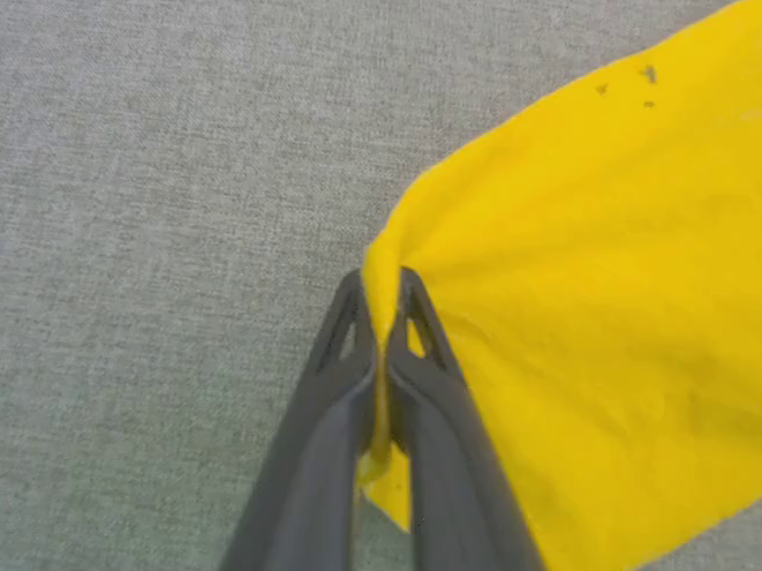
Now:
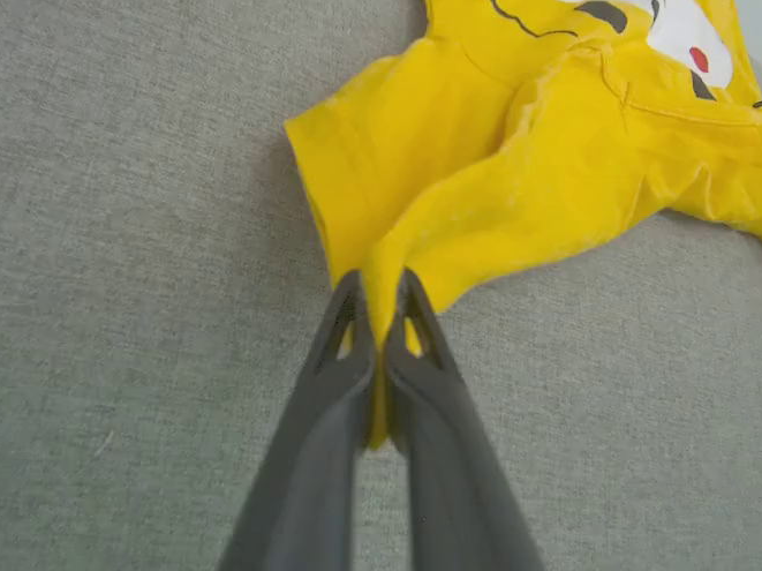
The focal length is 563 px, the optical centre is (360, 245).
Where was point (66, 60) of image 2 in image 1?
[327, 220]
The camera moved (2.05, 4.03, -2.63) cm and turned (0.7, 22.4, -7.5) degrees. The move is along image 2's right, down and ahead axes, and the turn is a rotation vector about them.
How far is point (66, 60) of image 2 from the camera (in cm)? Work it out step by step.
Same point in image 1: (327, 220)
Lens distortion: small
With the camera's turn undone = (327, 220) rotated by (-0.7, -22.4, 7.5) degrees = (93, 205)
Disparity in y = 205 − 60 = 145 px
Pixels from centre = 205 − 245 = -40 px
Depth = (focal length × move down − pixels from centre × move ahead) / disparity = (563 × 4.03 − (-40) × (-2.63)) / 145 = (2268.89 − 105.2) / 145 = 2163.69 / 145 = 14.9 cm
